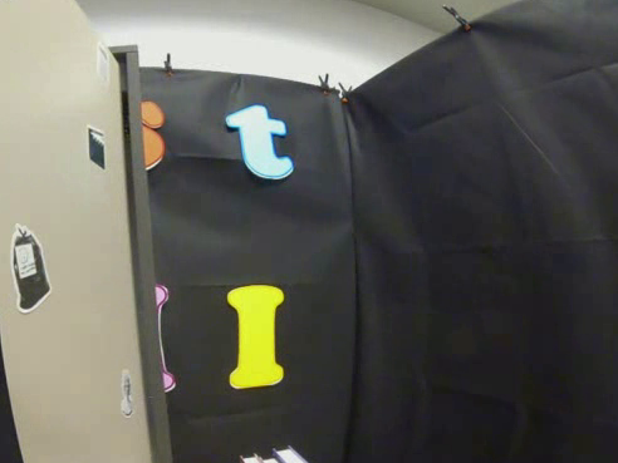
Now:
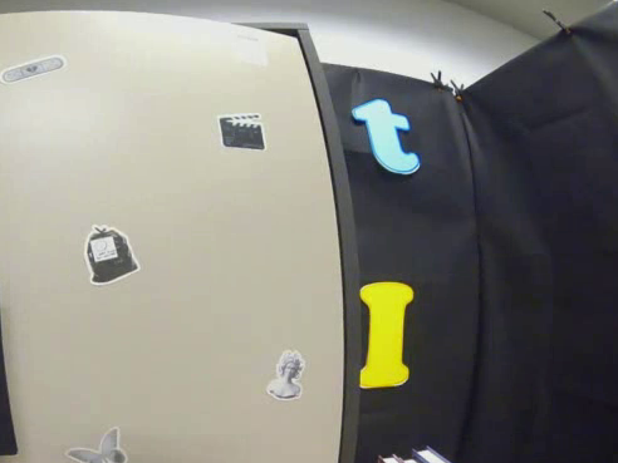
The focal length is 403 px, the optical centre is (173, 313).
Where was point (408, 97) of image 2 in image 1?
[290, 101]
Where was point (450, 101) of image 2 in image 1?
[335, 103]
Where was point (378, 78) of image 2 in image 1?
[260, 83]
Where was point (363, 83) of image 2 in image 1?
[242, 89]
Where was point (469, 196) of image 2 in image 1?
[346, 198]
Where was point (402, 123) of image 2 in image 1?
[279, 128]
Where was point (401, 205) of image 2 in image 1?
[272, 209]
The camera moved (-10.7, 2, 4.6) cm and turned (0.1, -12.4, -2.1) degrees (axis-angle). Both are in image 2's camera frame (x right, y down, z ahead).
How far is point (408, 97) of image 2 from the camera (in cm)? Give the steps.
Match in image 1: (290, 101)
Lens distortion: too large to triangulate
Depth by eye ≈ 88.3 cm
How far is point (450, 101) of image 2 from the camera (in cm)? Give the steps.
Match in image 1: (335, 103)
Lens distortion: too large to triangulate
Depth by eye ≈ 86.5 cm
